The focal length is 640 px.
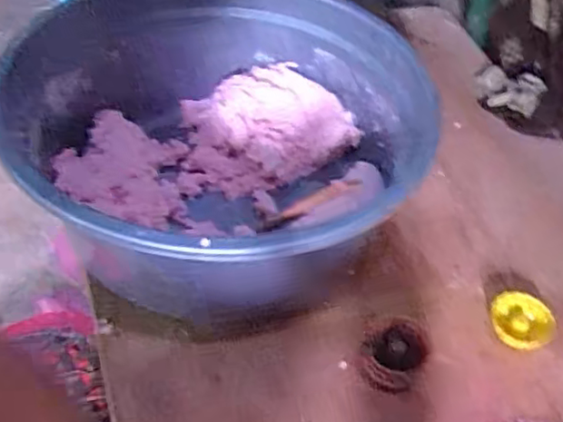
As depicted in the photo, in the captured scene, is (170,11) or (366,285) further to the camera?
(170,11)

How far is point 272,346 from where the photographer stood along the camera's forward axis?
61.8cm

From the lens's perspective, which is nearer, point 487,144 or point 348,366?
point 348,366

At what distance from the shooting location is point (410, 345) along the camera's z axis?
0.573m

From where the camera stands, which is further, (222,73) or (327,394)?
(222,73)

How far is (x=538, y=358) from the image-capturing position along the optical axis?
0.612 meters

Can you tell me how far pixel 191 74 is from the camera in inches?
32.40

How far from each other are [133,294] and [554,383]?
0.417 metres

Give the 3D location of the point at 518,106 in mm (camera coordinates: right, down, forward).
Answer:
(344, -151, 906)

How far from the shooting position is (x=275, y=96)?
0.769m

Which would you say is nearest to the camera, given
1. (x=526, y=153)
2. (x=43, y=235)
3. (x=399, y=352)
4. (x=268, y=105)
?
(x=399, y=352)

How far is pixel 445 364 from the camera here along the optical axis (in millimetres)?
600

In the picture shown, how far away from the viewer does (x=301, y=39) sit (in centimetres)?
77.4

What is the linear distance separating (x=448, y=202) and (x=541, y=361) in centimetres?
24.1

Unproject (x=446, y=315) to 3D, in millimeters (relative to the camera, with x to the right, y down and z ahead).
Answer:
(172, 109, 651)

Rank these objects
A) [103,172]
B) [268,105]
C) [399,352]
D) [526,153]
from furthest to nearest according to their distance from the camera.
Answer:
[526,153] > [268,105] > [103,172] > [399,352]

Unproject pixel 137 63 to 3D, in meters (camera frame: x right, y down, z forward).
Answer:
(-0.180, -0.185, 0.823)

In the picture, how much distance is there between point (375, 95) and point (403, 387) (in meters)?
0.347

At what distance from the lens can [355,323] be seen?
25.08 inches

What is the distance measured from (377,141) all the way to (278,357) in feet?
0.905

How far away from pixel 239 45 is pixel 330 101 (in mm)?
134

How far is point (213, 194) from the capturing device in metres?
0.758

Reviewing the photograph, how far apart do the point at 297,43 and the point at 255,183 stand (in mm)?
180
